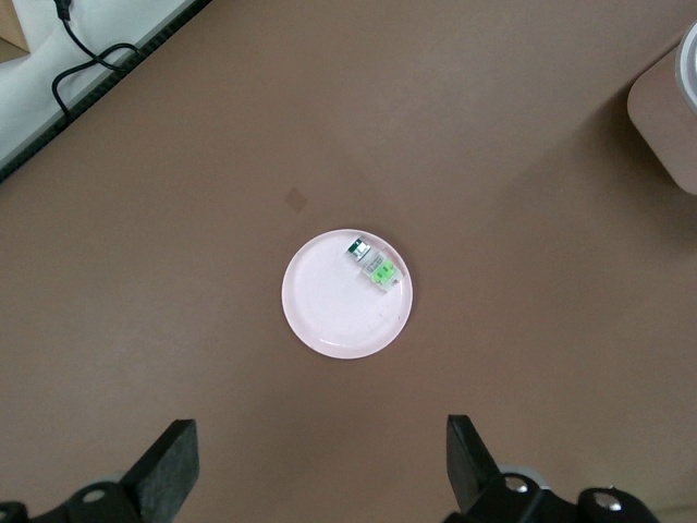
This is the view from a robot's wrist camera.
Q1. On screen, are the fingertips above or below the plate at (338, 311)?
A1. Below

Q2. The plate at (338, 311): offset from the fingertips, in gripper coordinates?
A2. Left 1.0cm, down 4.2cm and forward 44.5cm

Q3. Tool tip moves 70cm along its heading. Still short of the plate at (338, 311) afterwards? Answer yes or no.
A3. No

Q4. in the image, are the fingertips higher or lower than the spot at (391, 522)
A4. Higher

